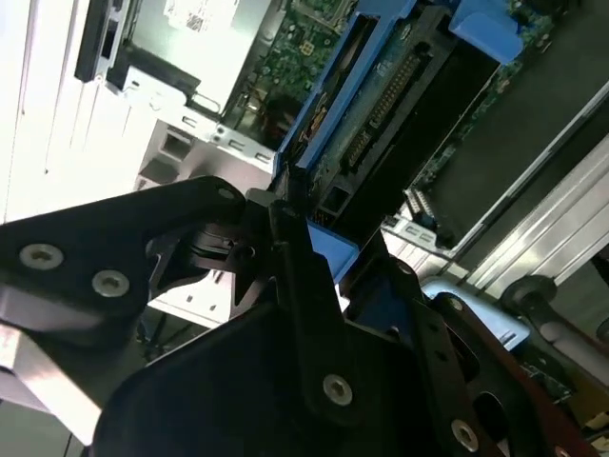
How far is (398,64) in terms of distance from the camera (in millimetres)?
114

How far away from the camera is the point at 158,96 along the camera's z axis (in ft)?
0.89

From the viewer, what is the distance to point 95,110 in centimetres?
45.2

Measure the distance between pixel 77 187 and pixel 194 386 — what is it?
537 millimetres

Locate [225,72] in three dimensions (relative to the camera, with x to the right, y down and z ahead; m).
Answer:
(-0.056, -0.113, 0.275)

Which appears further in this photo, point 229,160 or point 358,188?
point 229,160

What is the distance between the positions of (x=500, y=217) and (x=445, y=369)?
10.94 inches

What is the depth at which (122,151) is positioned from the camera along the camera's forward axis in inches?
18.85

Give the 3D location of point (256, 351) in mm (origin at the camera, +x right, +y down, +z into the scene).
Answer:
(-9, 24, 72)

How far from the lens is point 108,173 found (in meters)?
0.50

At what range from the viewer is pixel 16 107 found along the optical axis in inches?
17.74

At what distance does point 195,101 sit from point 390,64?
7.99 inches

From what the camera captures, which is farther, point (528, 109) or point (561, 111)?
point (528, 109)

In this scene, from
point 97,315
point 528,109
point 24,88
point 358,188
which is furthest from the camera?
point 24,88

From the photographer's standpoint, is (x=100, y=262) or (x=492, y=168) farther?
(x=492, y=168)

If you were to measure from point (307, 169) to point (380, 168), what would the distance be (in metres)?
0.04

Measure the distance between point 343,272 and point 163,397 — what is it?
82 millimetres

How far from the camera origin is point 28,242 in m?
0.07

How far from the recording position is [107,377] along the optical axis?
62 mm

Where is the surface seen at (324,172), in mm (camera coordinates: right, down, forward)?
(8, -20, 137)

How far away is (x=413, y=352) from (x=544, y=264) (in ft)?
1.92

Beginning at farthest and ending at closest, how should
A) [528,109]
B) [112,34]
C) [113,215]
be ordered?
[528,109]
[112,34]
[113,215]

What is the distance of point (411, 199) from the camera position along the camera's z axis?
0.42m
